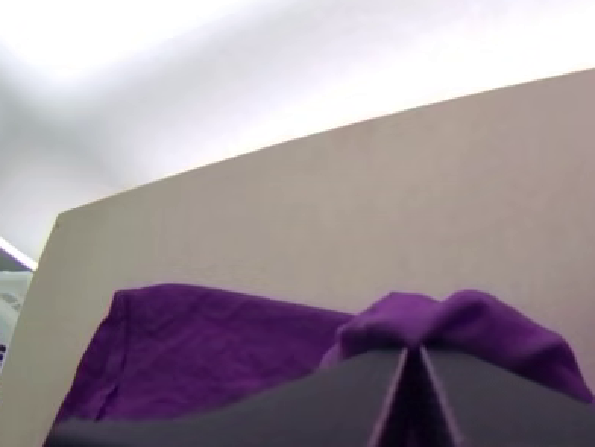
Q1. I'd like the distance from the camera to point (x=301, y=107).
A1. approximately 58.7 cm

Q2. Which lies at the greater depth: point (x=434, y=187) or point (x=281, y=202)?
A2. point (x=281, y=202)

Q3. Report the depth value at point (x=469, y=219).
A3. approximately 36.0 cm

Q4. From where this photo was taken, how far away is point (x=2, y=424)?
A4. approximately 63.0 cm

